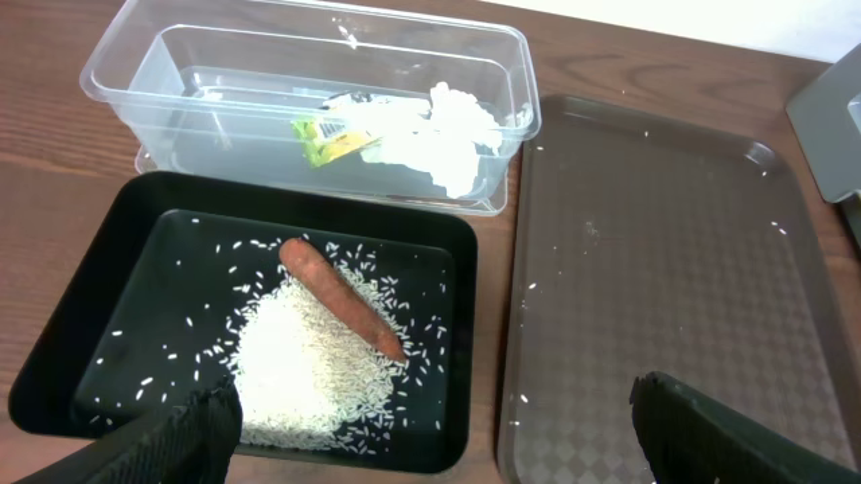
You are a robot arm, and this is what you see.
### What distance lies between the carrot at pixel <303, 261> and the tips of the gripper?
About 24.6 cm

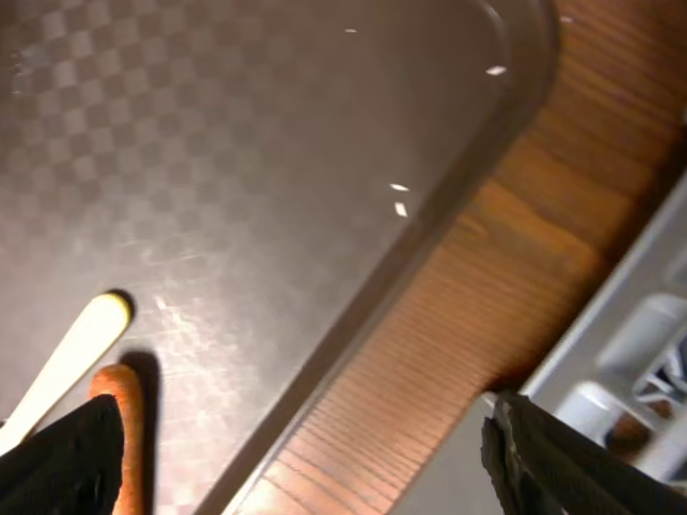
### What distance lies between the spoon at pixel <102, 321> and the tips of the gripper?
About 18.7 cm

